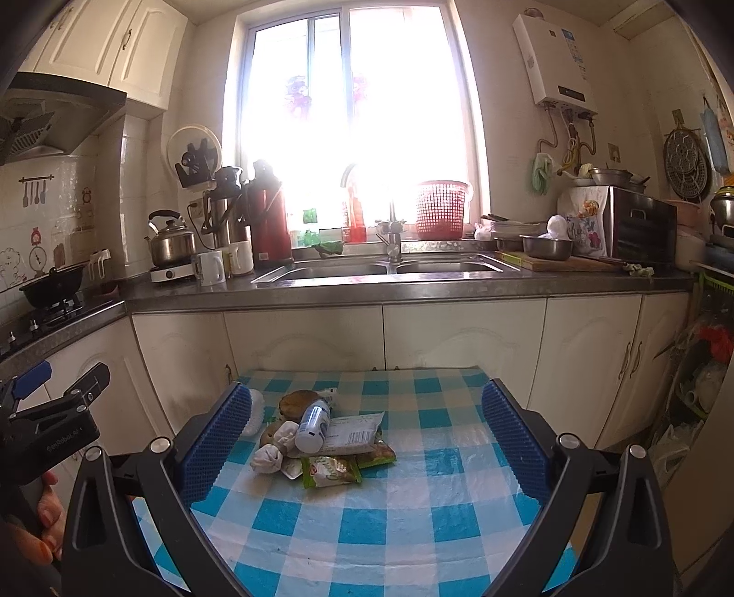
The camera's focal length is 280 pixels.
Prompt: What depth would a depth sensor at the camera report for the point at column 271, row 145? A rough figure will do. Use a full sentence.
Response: The point at column 271, row 145 appears at a camera distance of 1.15 metres.

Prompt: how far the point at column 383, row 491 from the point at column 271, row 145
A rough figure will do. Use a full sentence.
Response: From the point at column 383, row 491 to the point at column 271, row 145 it is 1.39 metres.

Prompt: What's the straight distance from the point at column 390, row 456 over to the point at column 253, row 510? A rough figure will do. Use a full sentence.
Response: The actual distance between the point at column 390, row 456 and the point at column 253, row 510 is close to 0.21 metres.

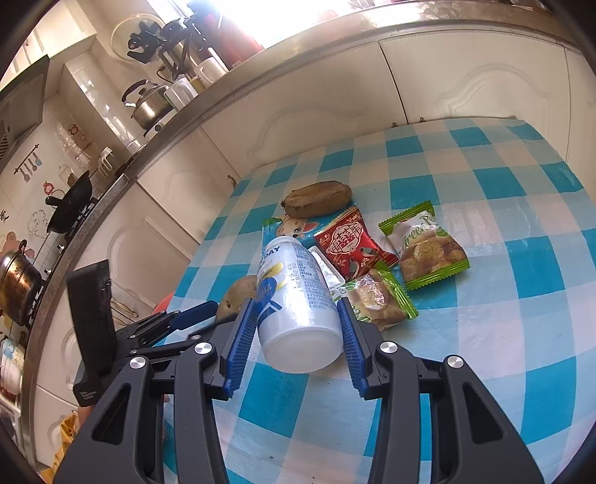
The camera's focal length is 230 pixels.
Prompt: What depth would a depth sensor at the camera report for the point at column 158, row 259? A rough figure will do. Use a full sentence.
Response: The point at column 158, row 259 appears at a camera distance of 0.73 metres.

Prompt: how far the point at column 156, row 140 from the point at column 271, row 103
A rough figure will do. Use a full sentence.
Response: From the point at column 156, row 140 to the point at column 271, row 103 it is 0.33 metres.

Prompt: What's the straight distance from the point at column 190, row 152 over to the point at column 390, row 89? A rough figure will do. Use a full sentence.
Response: The actual distance between the point at column 190, row 152 and the point at column 390, row 89 is close to 0.48 metres.

